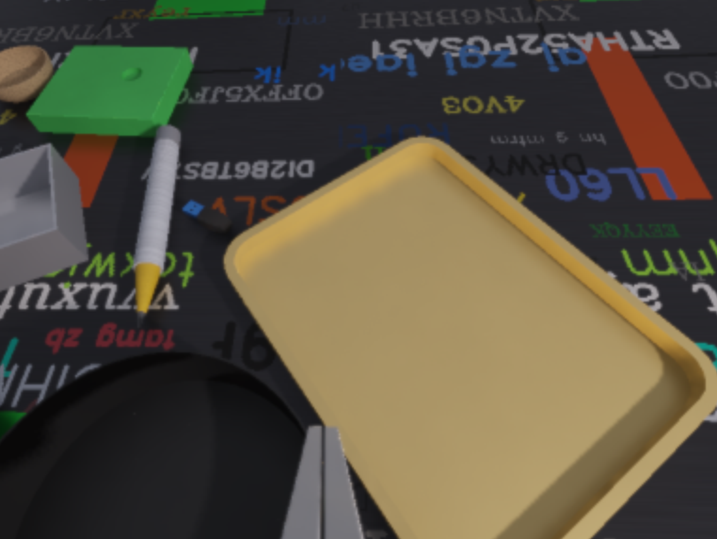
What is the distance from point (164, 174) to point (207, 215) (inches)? approximately 1.7 inches
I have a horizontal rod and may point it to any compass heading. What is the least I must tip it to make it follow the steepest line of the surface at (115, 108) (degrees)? approximately 2 degrees
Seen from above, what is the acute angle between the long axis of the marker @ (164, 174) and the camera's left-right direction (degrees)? approximately 83 degrees
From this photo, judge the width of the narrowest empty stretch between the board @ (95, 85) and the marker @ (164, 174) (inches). approximately 0.3 inches
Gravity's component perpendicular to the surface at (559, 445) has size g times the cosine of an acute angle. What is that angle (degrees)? approximately 0 degrees
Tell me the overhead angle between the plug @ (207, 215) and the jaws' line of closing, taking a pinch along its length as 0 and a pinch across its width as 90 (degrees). approximately 29 degrees
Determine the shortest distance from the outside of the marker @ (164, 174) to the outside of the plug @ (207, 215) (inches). approximately 0.3 inches
